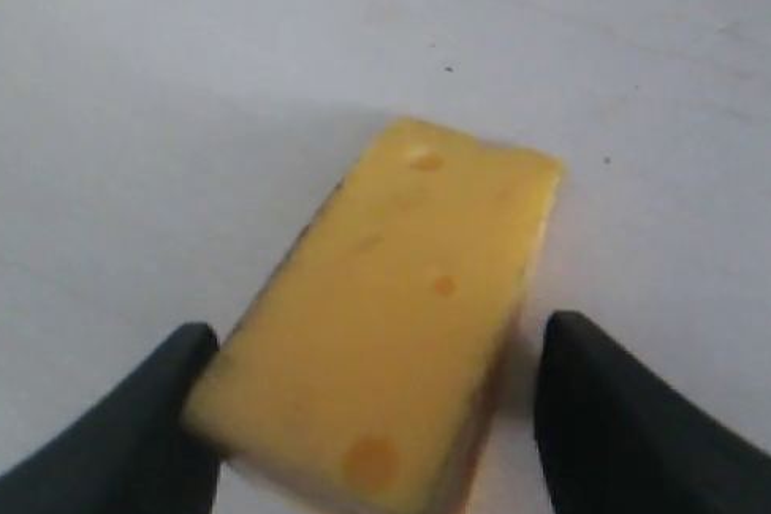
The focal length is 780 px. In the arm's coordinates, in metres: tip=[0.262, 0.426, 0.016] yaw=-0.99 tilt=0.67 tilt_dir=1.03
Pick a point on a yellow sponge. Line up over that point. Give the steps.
Yellow sponge: pixel (387, 328)
Where the gripper would land: (378, 374)
Error right in the picture ≈ 0.007 m
Error up in the picture ≈ 0.006 m
Picture right, in the arm's axes = (cos(yaw), sin(yaw)) = (cos(-0.99), sin(-0.99)) = (0.549, -0.836)
Picture up, in the arm's axes = (-sin(yaw), cos(yaw)) = (0.836, 0.549)
Move = error right × picture right + error up × picture up = 0.007 × (0.549, -0.836) + 0.006 × (0.836, 0.549) = (0.009, -0.003) m
New position = tip + move = (0.262, 0.426) + (0.009, -0.003) = (0.271, 0.423) m
Distance to move = √(0.009² + (-0.003)²) = 0.009 m
Lined up to begin with (within 0.02 m)? 0.009 < 0.02, so yes
